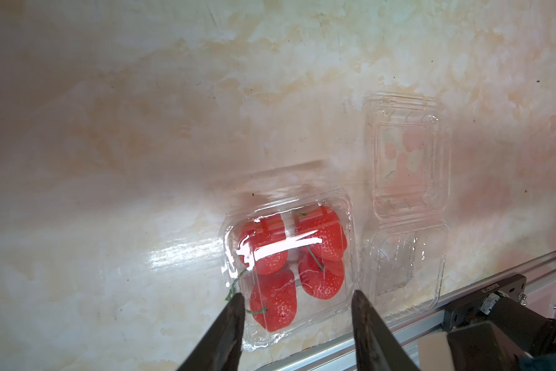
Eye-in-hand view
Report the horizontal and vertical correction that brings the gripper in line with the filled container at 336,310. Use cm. Right 4.4 centimetres, down 12.8 centimetres
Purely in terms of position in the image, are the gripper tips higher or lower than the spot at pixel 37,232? Lower
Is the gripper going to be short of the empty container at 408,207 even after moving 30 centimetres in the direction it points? No
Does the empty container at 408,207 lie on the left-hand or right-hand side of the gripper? Right
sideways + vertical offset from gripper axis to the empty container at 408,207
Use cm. Right 12.8 centimetres, down 4.2 centimetres
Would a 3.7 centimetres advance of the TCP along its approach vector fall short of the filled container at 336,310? Yes
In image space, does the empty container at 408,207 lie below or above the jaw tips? Above
